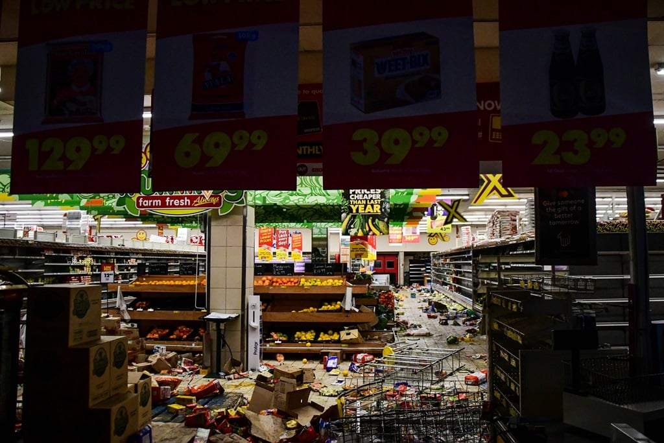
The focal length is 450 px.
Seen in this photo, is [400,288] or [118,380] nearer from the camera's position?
[118,380]

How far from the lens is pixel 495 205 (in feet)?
66.2

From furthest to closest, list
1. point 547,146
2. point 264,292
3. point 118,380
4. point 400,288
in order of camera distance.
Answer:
point 400,288, point 264,292, point 118,380, point 547,146

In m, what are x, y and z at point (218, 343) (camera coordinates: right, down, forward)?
(-2.03, 2.17, 8.04)

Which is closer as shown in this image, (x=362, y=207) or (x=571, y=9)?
(x=571, y=9)

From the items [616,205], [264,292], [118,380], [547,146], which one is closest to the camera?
[547,146]

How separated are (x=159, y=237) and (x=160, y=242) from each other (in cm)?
87

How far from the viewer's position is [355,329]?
9.52 metres

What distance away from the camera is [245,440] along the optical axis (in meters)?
4.57

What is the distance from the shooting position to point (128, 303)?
35.5 ft

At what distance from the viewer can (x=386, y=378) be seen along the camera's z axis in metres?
5.01

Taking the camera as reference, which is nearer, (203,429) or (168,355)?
(203,429)

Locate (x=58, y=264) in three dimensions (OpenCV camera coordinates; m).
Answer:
(-8.03, 1.27, 13.22)

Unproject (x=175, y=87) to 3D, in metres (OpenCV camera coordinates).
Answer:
(-0.93, -0.79, 2.67)

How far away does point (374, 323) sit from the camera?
9617mm

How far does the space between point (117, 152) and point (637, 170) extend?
9.51 feet

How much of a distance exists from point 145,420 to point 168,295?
279 inches

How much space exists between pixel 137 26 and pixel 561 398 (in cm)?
381

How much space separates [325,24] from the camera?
2.59m

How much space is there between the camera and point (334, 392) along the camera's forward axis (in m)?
6.73

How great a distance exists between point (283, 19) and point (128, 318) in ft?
27.8

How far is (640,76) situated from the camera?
247 centimetres

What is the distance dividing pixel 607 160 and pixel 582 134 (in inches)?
7.4
